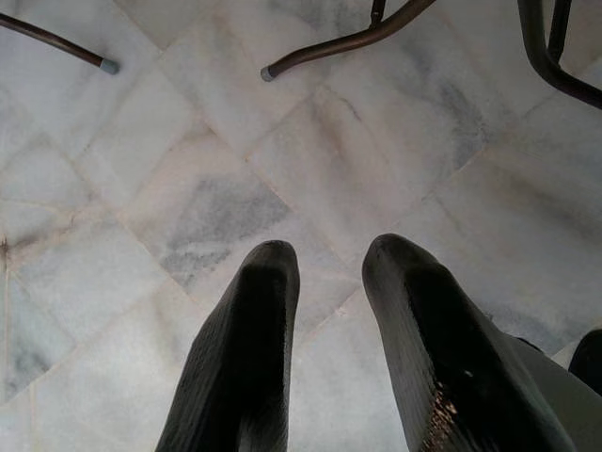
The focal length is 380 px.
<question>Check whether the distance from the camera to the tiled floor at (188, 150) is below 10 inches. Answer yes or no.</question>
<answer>No</answer>
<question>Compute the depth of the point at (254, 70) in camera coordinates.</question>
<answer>~28 inches</answer>
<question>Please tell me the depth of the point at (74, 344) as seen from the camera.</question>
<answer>~29 inches</answer>
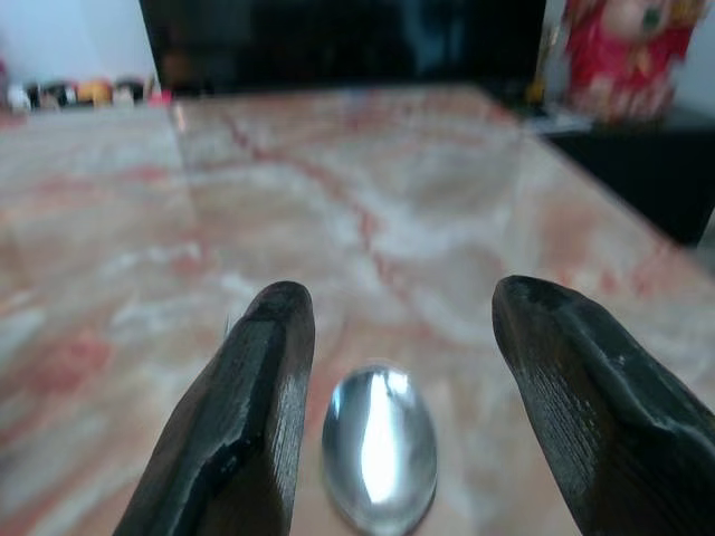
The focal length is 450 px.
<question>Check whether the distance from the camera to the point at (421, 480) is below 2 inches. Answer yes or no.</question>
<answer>No</answer>
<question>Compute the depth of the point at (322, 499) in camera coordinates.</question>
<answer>~6 inches</answer>
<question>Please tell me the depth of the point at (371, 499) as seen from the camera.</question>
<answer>~5 inches</answer>
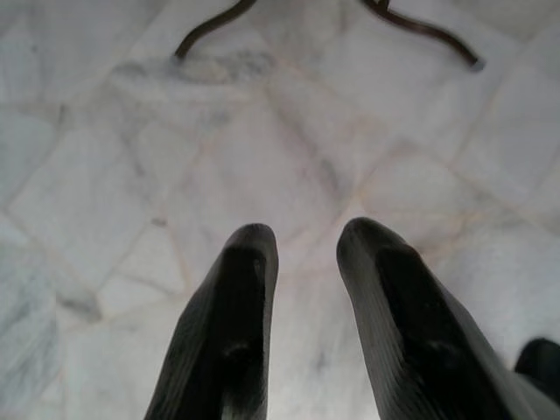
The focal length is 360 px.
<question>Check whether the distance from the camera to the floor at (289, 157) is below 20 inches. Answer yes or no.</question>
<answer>No</answer>
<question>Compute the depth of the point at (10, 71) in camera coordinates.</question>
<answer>~35 inches</answer>
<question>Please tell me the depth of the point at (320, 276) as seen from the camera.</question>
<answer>~26 inches</answer>
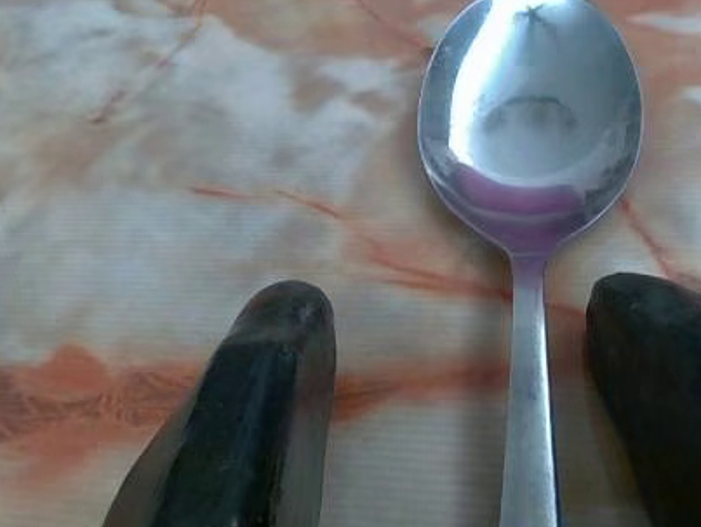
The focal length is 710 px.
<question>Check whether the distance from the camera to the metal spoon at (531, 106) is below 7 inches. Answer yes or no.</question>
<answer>Yes</answer>
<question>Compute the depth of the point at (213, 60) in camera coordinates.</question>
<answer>~7 inches</answer>
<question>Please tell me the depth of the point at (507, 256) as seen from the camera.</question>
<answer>~5 inches</answer>
